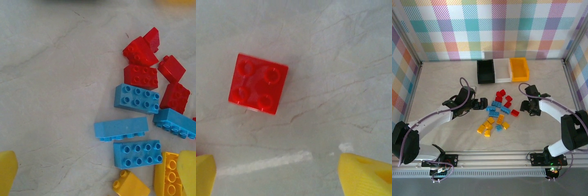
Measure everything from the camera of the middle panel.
(1) What's the sideways correction so the jaws line up with the lone red brick at column 258, row 83 (millimetres)?
Solution: 11 mm left
(2) What's the along-axis gap between the gripper tips and the lone red brick at column 258, row 83 (millimetres)?
Solution: 25 mm
